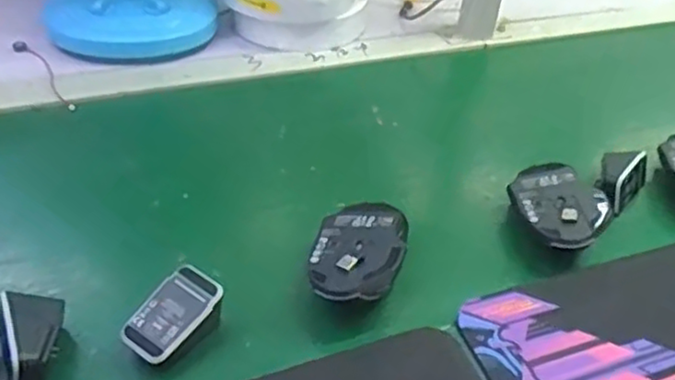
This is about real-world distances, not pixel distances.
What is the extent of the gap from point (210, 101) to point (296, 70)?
114mm

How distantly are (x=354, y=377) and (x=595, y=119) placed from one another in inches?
33.15

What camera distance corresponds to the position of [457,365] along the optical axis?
50.3 centimetres

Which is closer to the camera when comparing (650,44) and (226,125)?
(226,125)

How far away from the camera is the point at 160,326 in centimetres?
49.3

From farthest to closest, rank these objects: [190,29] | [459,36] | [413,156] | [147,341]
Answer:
[413,156]
[459,36]
[190,29]
[147,341]

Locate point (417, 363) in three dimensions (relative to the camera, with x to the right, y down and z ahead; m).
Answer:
(0.058, 0.125, 0.501)

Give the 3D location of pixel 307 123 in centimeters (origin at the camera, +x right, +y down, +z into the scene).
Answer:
(-4.0, -8.8, 91.8)

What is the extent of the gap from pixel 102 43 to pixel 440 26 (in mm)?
422

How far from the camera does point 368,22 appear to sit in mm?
893

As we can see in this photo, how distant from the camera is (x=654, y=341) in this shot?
20.96 inches

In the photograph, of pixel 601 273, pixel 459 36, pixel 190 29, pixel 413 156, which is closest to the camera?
pixel 601 273

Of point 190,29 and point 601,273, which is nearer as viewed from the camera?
point 601,273

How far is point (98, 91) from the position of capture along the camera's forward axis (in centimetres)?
74.4

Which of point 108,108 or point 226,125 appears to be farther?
point 226,125

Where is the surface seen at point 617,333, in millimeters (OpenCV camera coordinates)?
(218, 112, 532)

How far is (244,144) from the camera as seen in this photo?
2.828 ft

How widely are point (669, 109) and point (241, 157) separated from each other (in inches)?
31.33

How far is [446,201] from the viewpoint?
3.687 ft

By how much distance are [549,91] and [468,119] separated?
156 millimetres

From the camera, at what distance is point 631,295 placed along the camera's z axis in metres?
0.555

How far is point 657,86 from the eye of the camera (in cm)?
116.2

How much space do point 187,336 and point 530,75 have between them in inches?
28.75
